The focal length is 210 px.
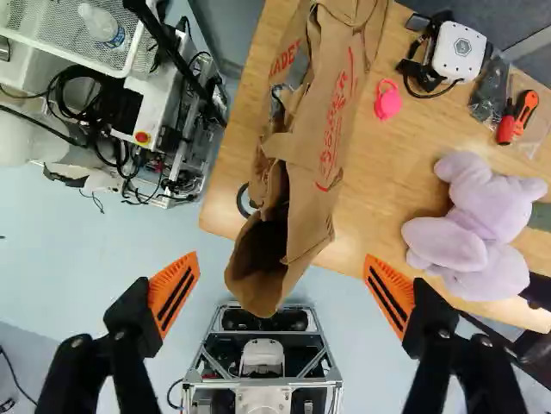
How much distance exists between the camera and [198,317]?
121.9 centimetres

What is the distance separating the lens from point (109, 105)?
0.598 m

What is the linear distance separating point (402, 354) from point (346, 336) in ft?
1.401

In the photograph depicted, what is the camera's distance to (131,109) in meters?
0.603

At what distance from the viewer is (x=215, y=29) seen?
0.763 meters

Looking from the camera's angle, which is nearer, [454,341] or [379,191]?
[454,341]

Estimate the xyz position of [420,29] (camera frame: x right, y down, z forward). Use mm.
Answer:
(294, -397, 425)

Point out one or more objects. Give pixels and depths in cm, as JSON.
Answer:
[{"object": "rounded pink tag", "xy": [387, 98], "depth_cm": 43.0}]

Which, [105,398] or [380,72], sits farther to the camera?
[105,398]

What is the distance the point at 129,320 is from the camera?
10.5 centimetres

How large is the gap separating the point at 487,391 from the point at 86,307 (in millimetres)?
1692

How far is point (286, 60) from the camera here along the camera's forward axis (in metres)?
0.339

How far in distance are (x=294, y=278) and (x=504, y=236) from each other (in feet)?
1.477

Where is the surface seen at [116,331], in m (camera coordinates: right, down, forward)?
(-0.082, 0.057, 0.101)

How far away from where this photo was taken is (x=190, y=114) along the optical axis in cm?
70.7

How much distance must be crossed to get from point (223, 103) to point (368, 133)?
2.663 ft

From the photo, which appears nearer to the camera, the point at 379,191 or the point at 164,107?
the point at 379,191

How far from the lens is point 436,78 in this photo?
430mm
